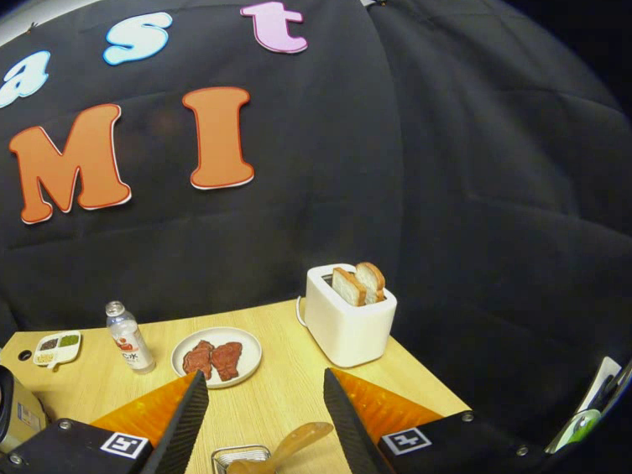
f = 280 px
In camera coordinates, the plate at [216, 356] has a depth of 19 in.
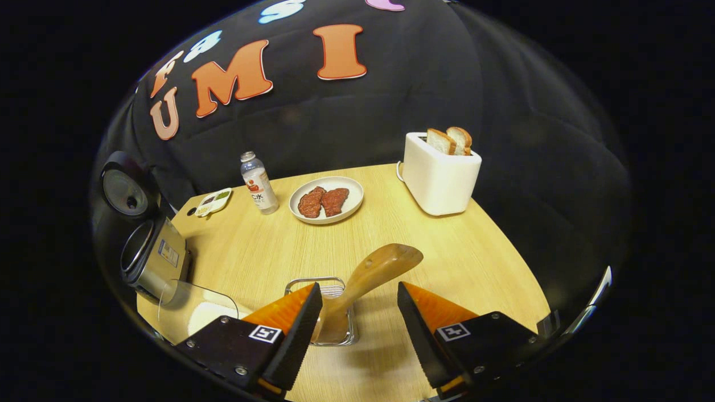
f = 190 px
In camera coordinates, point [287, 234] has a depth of 15 in.
